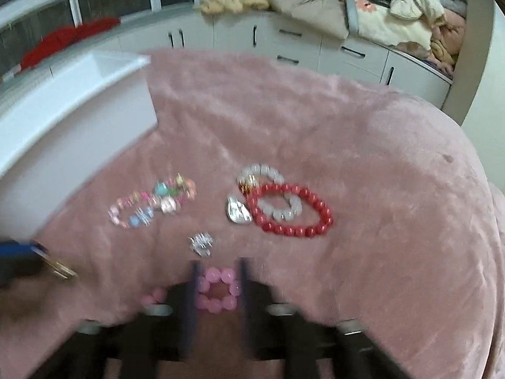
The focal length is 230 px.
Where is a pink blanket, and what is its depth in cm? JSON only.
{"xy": [405, 198], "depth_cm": 15.5}
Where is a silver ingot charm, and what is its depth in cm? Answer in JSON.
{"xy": [237, 212], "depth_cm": 20.6}
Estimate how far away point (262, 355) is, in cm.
6.6
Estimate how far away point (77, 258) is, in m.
0.181
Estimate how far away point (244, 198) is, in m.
0.216
